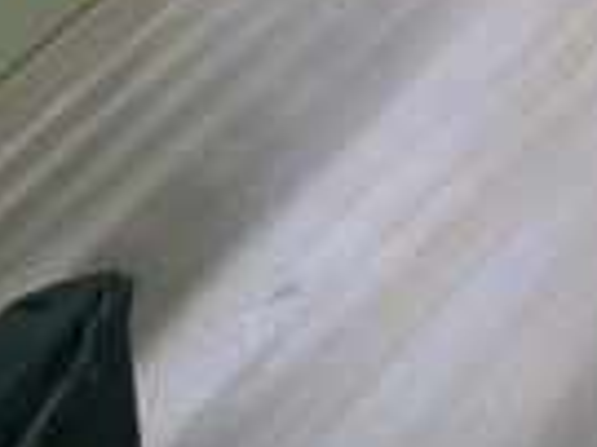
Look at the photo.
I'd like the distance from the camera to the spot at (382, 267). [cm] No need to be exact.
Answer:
approximately 13 centimetres
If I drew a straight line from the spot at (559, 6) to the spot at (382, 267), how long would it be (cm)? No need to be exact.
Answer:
approximately 5 centimetres
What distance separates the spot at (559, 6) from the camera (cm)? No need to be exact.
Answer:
approximately 15 centimetres
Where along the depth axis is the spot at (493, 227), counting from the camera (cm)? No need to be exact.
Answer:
approximately 13 centimetres
